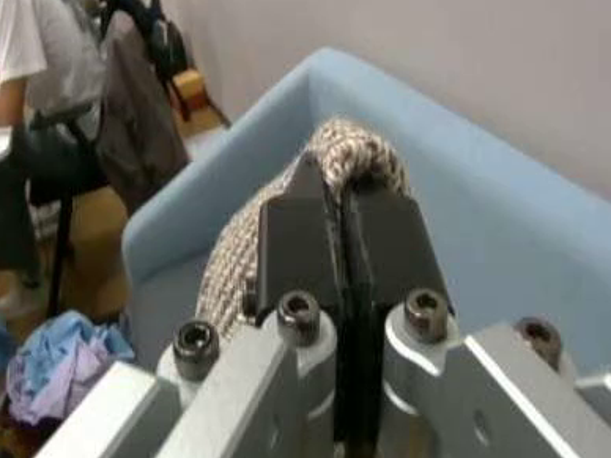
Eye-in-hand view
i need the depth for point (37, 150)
174.8cm
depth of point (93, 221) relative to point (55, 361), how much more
95.3cm
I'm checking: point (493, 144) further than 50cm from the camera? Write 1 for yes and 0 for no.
1
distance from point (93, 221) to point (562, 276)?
211.3cm
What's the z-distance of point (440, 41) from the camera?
112.5cm
